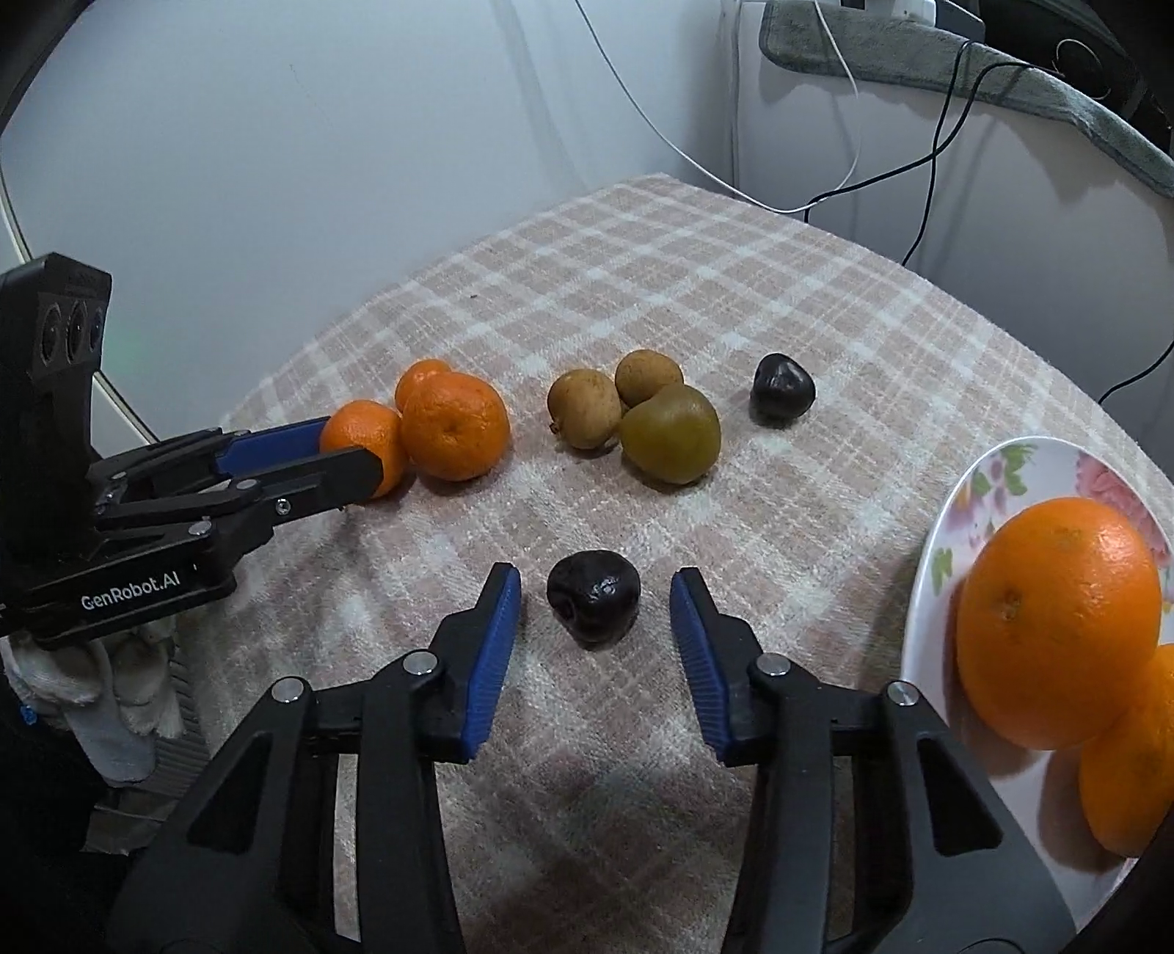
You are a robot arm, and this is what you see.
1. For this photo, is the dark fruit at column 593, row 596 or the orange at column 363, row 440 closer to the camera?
the dark fruit
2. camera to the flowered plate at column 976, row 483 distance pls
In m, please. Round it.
roughly 0.10 metres
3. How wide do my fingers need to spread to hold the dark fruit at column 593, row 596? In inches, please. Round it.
roughly 1 inch
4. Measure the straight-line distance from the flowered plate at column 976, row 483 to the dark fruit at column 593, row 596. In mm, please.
roughly 119 millimetres
